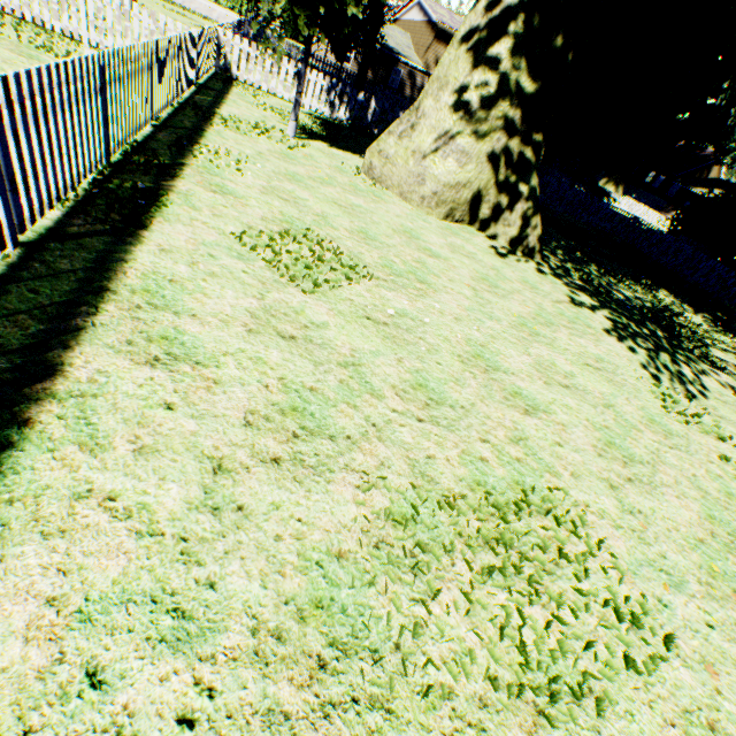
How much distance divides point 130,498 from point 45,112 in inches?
150

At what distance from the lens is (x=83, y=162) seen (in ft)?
14.5

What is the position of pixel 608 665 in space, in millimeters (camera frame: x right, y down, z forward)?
(1652, 2038, 2523)

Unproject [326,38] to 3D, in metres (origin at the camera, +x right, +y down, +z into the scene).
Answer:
(-1.01, -7.93, 8.86)

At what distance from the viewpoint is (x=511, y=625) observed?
98.3 inches

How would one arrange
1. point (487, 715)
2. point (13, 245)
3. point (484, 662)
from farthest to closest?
point (13, 245) → point (484, 662) → point (487, 715)

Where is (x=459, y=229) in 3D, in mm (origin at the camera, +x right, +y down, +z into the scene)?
(2397, -3633, 9648)

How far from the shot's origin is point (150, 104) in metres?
6.66

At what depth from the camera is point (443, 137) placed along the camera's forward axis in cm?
880

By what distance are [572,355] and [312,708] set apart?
239 inches

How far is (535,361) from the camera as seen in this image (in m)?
5.56

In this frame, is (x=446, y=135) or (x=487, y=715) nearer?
(x=487, y=715)

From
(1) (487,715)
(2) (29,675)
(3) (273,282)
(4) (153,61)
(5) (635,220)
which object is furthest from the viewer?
(5) (635,220)

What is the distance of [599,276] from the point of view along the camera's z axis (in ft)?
40.8

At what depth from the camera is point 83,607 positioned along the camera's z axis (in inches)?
70.7

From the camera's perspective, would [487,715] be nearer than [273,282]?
Yes

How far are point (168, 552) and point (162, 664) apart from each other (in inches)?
20.4

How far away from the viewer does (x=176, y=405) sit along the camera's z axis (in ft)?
9.19

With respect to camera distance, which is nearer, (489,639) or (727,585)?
(489,639)

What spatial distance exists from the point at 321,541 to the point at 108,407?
5.76 ft

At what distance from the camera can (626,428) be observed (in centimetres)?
507

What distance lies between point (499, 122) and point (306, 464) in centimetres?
927

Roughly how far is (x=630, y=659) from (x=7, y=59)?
1229cm
